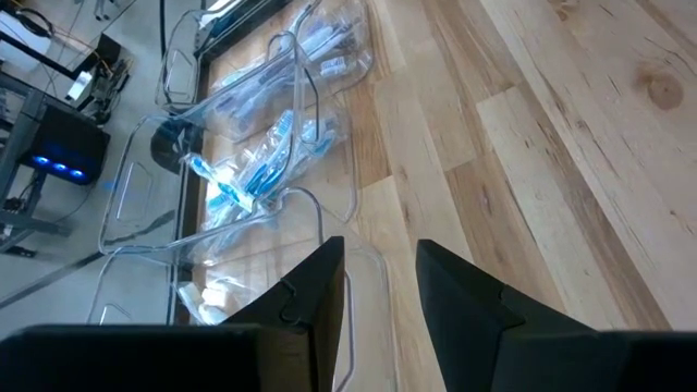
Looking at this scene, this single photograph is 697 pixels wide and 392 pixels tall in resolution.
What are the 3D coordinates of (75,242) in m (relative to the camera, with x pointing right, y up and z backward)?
(-2.349, -0.365, -2.973)

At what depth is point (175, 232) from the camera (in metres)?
0.456

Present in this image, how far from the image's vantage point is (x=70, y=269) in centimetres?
281.7

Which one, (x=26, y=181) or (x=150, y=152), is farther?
(x=26, y=181)

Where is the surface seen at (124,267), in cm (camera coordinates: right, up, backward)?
(-23.0, -6.9, -35.5)

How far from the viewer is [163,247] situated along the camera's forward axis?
34.0 cm

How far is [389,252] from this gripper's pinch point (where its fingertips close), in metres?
0.190

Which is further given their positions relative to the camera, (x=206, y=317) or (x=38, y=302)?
(x=38, y=302)

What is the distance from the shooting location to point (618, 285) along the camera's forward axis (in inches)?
8.01

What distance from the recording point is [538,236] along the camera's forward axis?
0.239 meters

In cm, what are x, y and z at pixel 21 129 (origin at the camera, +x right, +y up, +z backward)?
(-277.1, 59.1, -293.1)

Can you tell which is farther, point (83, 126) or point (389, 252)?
point (83, 126)

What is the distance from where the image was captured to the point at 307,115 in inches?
15.72

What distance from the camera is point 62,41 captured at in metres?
3.893

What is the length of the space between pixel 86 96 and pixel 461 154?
4.410m

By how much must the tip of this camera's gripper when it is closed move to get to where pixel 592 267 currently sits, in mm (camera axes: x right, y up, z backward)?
(138, -22, -104)

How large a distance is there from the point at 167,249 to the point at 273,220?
109 mm

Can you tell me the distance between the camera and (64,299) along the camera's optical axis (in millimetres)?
2631

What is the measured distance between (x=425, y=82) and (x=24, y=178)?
416.3 centimetres

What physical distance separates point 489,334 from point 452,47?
340 millimetres

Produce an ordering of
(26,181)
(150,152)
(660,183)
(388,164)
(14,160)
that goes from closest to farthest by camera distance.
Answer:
(660,183), (388,164), (150,152), (14,160), (26,181)

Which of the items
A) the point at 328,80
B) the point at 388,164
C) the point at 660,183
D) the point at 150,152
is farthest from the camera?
the point at 150,152

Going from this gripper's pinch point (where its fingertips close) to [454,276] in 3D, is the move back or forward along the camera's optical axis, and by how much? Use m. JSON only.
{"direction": "back", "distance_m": 0.030}

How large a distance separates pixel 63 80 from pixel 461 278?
4989mm

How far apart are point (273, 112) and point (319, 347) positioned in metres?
0.412

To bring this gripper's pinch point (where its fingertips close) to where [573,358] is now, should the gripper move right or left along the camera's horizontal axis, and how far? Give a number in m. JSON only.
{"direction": "right", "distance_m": 0.017}

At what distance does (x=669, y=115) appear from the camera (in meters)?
0.225
